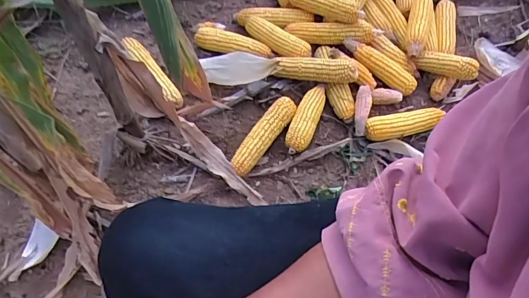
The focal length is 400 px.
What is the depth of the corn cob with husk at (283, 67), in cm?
92.0
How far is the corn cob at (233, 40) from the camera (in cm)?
99.9
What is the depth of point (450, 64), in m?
0.951
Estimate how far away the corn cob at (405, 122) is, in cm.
92.9
